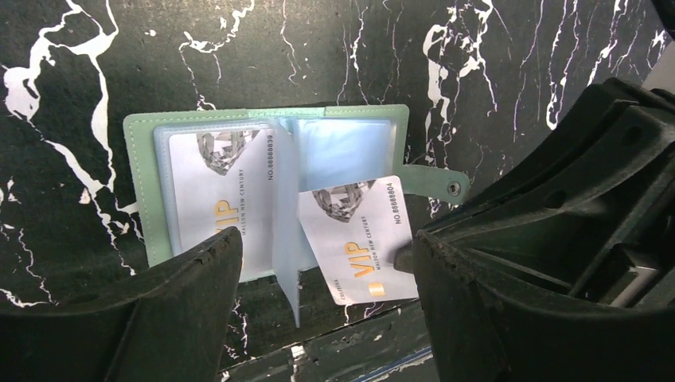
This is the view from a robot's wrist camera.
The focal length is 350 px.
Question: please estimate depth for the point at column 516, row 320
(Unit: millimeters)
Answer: From the viewpoint of this photo, the point at column 516, row 320 is 66 millimeters away.

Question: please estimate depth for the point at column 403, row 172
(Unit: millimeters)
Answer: From the viewpoint of this photo, the point at column 403, row 172 is 234 millimeters away.

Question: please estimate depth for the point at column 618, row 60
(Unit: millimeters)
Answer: From the viewpoint of this photo, the point at column 618, row 60 is 315 millimeters away.

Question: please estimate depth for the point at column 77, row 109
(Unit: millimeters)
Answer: From the viewpoint of this photo, the point at column 77, row 109 is 150 millimeters away.

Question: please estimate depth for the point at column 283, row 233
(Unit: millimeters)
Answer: From the viewpoint of this photo, the point at column 283, row 233 is 193 millimeters away.

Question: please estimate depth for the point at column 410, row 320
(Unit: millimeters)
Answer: From the viewpoint of this photo, the point at column 410, row 320 is 307 millimeters away.

